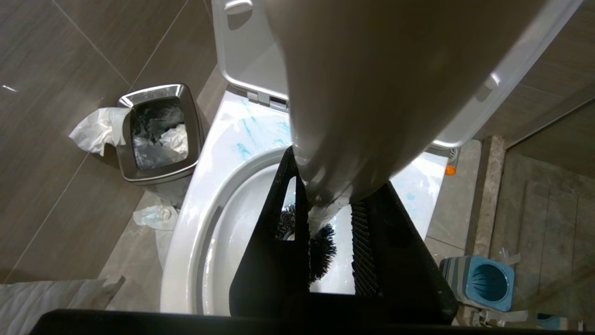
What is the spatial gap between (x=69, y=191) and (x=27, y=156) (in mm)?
140

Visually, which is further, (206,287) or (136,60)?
(136,60)

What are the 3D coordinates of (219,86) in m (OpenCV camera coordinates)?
(-0.273, -0.285, 1.032)

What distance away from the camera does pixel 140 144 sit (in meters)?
0.67

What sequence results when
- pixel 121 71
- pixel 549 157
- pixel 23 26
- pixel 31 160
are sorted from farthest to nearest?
pixel 549 157, pixel 121 71, pixel 31 160, pixel 23 26

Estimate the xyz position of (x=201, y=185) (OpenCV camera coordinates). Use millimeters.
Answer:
(-161, 27, 498)

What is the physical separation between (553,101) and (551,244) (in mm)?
413

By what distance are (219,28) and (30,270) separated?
26.13 inches

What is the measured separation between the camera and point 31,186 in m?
0.57

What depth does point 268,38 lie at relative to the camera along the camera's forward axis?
392 mm

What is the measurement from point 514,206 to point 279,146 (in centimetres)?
78.9

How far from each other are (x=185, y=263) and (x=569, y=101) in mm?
889

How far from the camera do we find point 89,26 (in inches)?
22.06

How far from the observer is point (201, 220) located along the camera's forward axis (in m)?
0.48

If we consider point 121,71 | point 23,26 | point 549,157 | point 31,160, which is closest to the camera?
point 23,26

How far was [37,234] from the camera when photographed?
626 mm

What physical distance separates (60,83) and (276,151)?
42.5 centimetres

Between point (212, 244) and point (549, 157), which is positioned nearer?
point (212, 244)

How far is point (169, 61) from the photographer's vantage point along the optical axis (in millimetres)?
817

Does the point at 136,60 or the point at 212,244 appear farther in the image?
the point at 136,60

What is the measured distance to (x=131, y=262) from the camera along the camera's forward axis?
0.86 m

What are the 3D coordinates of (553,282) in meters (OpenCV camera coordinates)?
(0.690, 0.306, 0.808)

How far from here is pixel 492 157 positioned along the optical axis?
897mm
